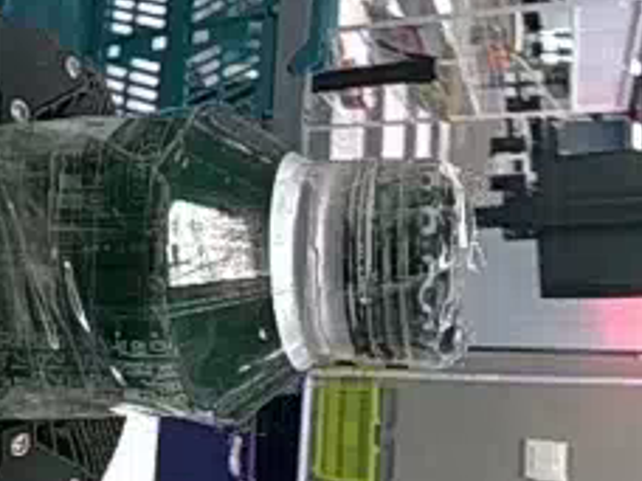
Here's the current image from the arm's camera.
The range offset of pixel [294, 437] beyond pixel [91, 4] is 1.4 m.
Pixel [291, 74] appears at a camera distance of 0.5 m.
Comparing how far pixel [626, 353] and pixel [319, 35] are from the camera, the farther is pixel [626, 353].
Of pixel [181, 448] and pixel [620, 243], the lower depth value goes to pixel [620, 243].
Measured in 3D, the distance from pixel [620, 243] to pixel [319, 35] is 1.0 m.
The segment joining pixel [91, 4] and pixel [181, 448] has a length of 1.4 m.
